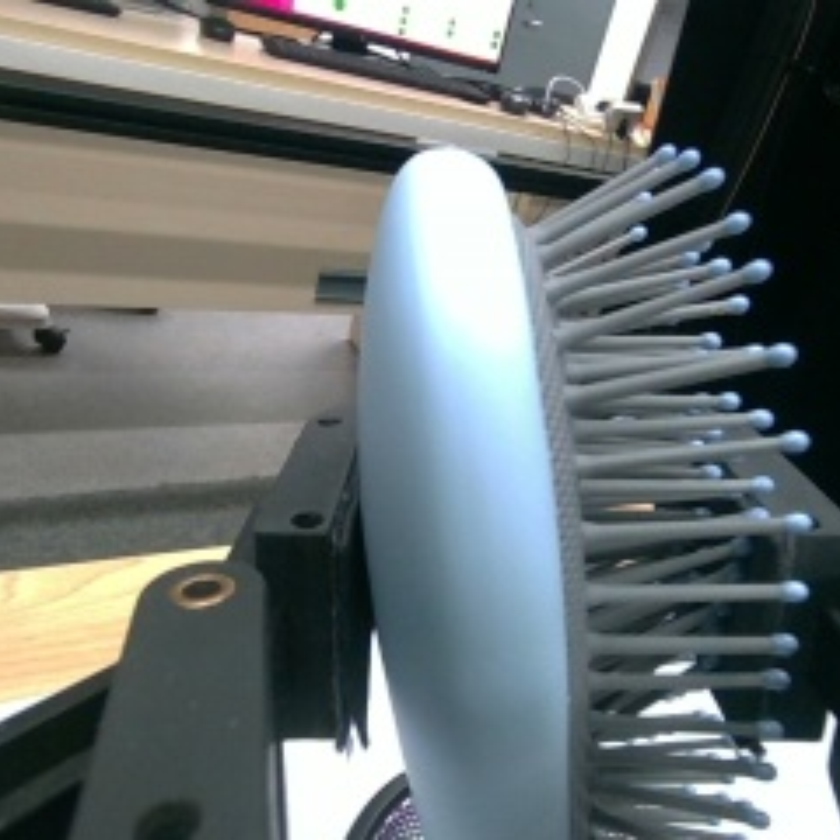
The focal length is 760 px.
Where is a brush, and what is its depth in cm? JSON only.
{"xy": [565, 516], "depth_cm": 7.1}
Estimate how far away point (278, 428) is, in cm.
167.6
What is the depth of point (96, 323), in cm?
188.8
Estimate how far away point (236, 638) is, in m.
0.07
